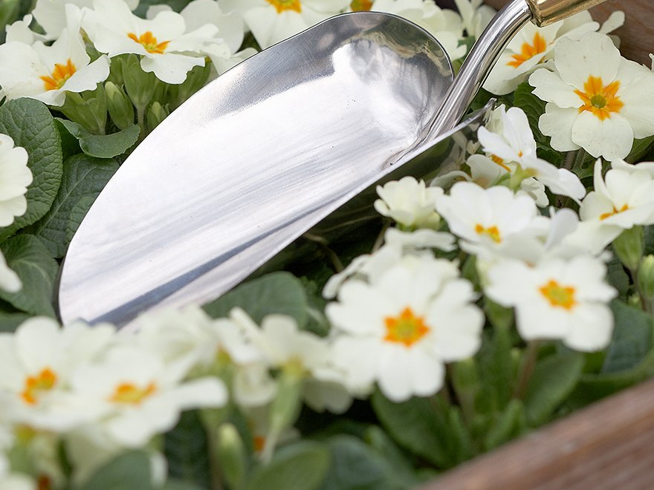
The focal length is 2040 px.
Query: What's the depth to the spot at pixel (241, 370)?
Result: Depth: 49.7 centimeters.
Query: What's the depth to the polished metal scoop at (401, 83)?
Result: Depth: 64.0 centimeters.
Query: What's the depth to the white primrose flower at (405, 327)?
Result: Depth: 50.6 centimeters.
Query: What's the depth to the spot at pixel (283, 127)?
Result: Depth: 62.7 centimeters.
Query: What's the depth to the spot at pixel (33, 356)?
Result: Depth: 50.0 centimeters.
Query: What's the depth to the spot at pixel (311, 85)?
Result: Depth: 63.8 centimeters.
